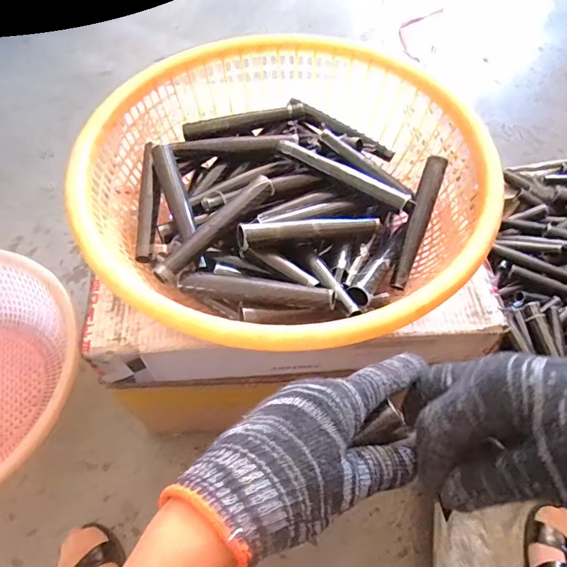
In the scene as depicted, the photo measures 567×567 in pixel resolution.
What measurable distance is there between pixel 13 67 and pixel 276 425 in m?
1.37

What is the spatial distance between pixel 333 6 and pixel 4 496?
142.2 cm

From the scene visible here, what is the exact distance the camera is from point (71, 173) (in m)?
0.42

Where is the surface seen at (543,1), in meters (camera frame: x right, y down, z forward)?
(0.728, -0.790, 1.286)

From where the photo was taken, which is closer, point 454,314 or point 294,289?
point 294,289

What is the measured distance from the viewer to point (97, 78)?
1.23m

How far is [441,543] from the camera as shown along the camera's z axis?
0.59 meters

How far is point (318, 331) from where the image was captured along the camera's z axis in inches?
13.32

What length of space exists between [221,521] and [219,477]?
0.80 inches

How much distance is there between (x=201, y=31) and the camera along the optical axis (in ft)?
4.30

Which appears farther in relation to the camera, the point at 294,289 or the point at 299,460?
the point at 294,289

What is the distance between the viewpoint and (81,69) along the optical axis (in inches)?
48.65

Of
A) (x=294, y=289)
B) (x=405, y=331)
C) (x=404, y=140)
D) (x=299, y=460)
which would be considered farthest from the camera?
(x=404, y=140)

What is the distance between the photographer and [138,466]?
2.250 ft

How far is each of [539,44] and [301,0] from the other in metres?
0.68

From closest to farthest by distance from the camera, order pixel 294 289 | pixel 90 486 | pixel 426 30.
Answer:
pixel 294 289 → pixel 90 486 → pixel 426 30

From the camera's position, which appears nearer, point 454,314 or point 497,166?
point 497,166

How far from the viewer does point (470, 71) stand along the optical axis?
3.940ft

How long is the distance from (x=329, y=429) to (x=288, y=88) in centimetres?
48.1

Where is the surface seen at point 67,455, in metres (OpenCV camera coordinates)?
(-0.328, 0.262, 0.699)

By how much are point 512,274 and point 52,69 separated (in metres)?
1.24

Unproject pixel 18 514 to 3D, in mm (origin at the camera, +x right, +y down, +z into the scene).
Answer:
(-382, 334, 663)

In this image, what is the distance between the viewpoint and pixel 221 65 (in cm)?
55.4
